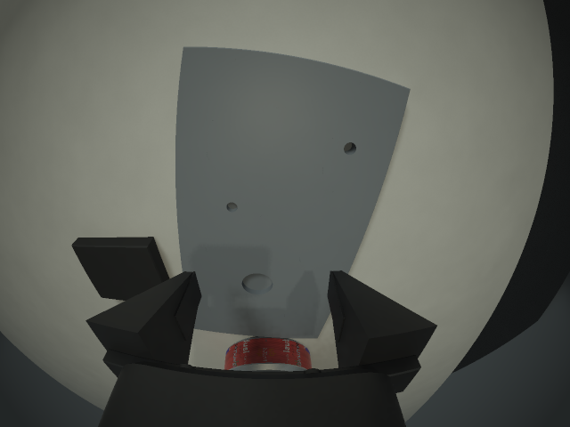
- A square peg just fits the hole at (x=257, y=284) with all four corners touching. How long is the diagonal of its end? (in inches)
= 0.8
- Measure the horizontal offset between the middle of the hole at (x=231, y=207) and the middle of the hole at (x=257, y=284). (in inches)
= 2.3
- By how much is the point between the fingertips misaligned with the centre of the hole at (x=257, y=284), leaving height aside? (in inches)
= 1.3
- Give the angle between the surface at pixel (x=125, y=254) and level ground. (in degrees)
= 0
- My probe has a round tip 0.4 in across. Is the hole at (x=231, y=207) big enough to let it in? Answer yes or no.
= no
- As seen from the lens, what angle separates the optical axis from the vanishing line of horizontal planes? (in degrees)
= 60
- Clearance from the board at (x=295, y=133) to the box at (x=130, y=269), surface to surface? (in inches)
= 0.4
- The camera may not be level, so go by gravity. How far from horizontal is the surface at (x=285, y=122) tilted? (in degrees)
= 0
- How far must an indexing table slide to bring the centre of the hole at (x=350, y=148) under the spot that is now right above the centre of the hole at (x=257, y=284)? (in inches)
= 4.0
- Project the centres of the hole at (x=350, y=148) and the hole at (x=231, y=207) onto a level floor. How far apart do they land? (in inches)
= 2.6
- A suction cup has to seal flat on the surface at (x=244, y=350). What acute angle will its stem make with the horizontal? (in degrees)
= 0
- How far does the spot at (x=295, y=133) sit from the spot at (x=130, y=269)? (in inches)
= 5.4
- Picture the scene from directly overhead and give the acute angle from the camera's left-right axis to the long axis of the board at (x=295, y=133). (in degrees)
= 80
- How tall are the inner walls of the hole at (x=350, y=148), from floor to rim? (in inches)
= 0.3
